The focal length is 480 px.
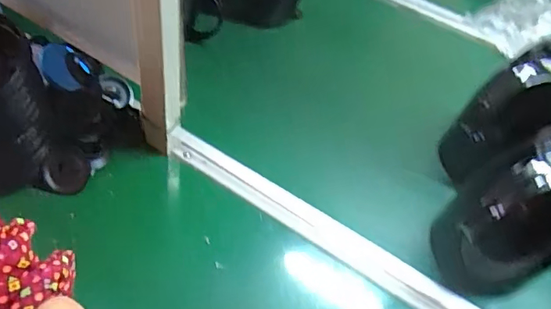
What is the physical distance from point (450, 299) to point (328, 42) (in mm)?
648

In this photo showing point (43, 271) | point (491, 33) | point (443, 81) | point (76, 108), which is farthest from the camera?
point (443, 81)

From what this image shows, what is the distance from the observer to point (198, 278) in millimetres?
589

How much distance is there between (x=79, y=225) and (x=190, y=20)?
400 millimetres

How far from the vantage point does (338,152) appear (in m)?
1.24

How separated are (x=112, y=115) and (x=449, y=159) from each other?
485mm

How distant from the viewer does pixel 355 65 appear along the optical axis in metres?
1.11

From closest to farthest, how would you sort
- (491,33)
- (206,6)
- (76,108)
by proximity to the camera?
(76,108) < (206,6) < (491,33)

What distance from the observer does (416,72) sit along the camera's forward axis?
1095 millimetres

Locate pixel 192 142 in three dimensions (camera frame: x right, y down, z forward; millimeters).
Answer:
(-119, -17, 683)

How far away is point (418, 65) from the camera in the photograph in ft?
3.56

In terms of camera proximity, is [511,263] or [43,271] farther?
[511,263]

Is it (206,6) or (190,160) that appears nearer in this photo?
(190,160)

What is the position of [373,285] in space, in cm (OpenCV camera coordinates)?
(11.8, 16.0, 61.8)

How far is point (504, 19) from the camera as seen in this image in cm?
94.2

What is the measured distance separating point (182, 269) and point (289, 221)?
0.15 m

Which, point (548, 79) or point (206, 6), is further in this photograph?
point (206, 6)

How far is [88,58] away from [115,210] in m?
0.24

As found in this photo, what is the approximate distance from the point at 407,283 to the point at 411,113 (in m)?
0.61

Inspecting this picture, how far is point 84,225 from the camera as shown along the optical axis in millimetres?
596

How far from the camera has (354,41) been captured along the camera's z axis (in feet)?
3.52

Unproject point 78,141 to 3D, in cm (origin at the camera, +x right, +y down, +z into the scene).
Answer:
(-26.5, -1.7, 62.7)

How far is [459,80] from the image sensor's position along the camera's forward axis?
1075 millimetres
